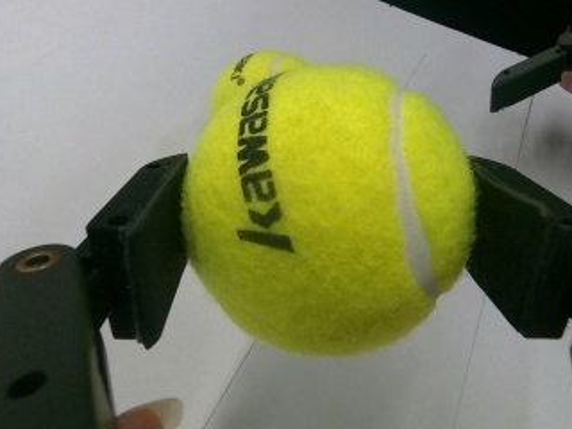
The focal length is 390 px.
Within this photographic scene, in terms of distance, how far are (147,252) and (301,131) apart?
0.130 ft

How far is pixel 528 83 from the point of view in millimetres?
212

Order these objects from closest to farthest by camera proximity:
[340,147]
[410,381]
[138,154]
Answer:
[340,147], [410,381], [138,154]

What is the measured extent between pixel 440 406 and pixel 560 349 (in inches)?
2.97

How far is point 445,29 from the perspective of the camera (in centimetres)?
34.8

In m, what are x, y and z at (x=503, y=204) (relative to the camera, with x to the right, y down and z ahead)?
(0.050, -0.002, 0.087)

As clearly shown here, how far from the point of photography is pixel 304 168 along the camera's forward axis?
7.4 cm

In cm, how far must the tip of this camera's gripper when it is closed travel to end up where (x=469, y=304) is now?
12.4

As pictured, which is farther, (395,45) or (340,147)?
(395,45)

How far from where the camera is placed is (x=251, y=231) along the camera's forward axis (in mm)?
79

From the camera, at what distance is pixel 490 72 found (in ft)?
1.051

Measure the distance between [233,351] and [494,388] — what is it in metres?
0.120

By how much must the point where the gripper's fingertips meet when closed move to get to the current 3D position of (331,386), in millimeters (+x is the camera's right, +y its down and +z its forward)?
(6, 67, 53)

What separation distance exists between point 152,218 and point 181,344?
4.04 inches

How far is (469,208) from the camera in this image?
0.083 metres

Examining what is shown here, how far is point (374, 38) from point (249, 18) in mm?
107

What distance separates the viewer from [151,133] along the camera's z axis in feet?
0.772

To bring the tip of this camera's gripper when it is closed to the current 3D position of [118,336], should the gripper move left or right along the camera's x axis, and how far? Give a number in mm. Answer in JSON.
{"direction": "left", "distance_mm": 49}

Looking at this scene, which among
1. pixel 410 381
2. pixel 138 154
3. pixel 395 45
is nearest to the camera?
pixel 410 381

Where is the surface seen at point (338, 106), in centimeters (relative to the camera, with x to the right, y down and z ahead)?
(1.1, -2.2, 7.8)

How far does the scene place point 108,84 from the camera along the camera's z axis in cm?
25.5

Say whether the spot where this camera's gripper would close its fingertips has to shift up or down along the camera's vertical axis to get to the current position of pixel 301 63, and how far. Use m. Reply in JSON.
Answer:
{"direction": "up", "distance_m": 0.082}

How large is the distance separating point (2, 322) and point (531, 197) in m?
0.101

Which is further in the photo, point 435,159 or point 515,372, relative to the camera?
point 515,372

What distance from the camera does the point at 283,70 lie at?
18.2 centimetres

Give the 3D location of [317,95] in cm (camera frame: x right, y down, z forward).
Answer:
(0.7, -2.5, 8.0)

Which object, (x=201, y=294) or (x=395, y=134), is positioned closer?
(x=395, y=134)
